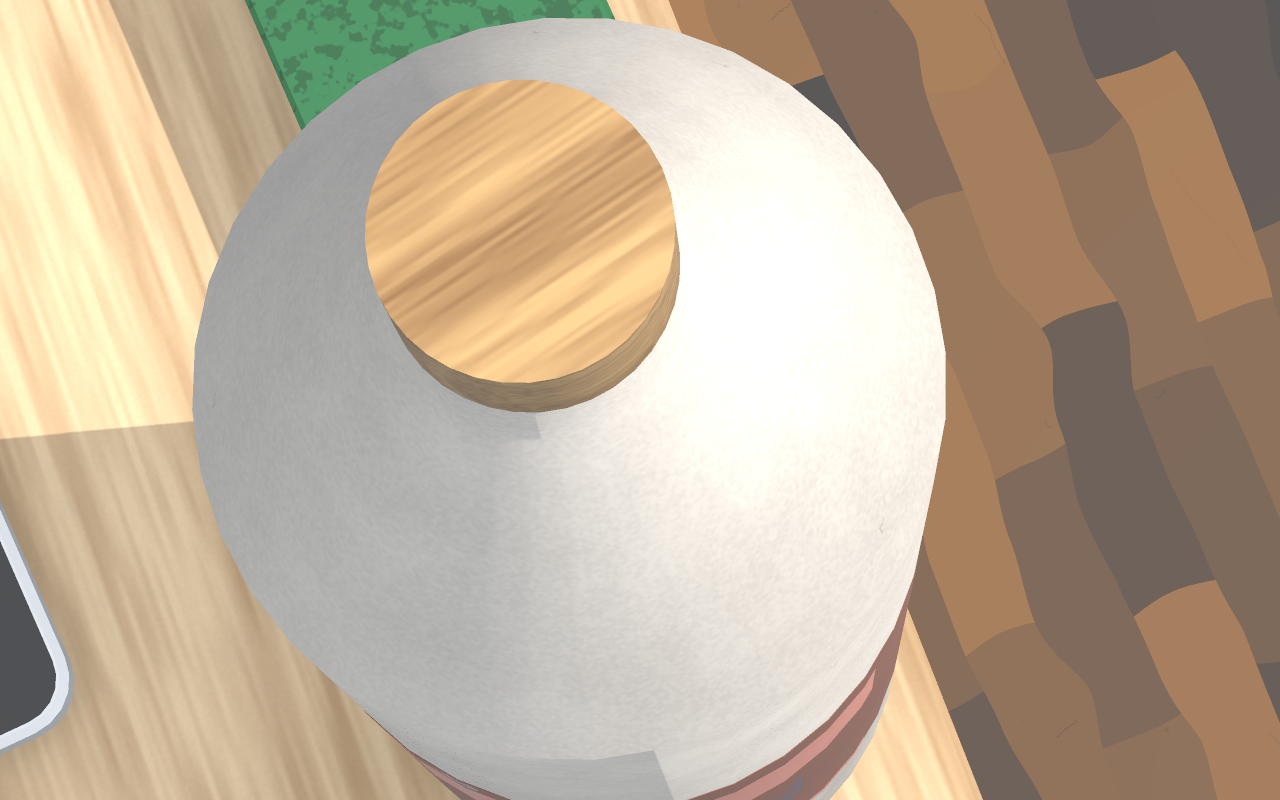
whats closer to the camera pixel (x=1096, y=117) or the bottle at (x=580, y=415)
=> the bottle at (x=580, y=415)
What's the depth to pixel (x=1121, y=290)? In inches, please. A rough figure will do.
=> 56 inches
Work out whether pixel (x=557, y=648) or pixel (x=61, y=721) is the more distant one.
=> pixel (x=61, y=721)
Let me know the depth of pixel (x=457, y=785). In inches, please. A rough figure will do.
=> 21 inches
Please estimate how far pixel (x=457, y=785) lies from the bottle at (x=580, y=415). In inches, please. A rough figure will do.
=> 6 inches
Tell me the distance from the viewpoint to pixel (x=243, y=520). In inches, please. A rough figure will do.
=> 17 inches
